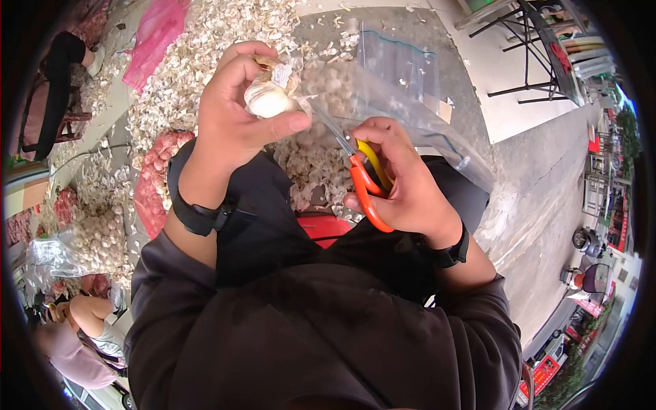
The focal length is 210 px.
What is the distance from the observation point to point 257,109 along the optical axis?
0.472ft

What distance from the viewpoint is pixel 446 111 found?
741 millimetres

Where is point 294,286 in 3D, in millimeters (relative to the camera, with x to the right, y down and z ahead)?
(-44, 109, 262)

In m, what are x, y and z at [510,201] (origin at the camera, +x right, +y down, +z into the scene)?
(1.104, -0.016, 0.910)

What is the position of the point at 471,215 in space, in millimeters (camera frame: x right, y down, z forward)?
(242, 19, 293)

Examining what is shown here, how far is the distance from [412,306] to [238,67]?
0.967 ft

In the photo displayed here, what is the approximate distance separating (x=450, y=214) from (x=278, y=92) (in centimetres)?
22.1

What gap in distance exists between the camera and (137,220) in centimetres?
67.2

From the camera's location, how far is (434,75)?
27.63 inches

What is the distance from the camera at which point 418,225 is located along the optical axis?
8.25 inches

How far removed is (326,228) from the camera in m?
0.712

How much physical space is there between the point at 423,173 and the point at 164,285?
1.051 ft

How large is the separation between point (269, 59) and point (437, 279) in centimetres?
35.8

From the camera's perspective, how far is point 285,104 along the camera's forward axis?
0.480 feet

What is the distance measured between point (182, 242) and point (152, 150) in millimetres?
677

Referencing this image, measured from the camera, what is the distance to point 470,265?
0.797 feet

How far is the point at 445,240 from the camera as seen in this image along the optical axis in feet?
0.725

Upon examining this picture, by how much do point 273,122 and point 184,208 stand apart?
138 millimetres
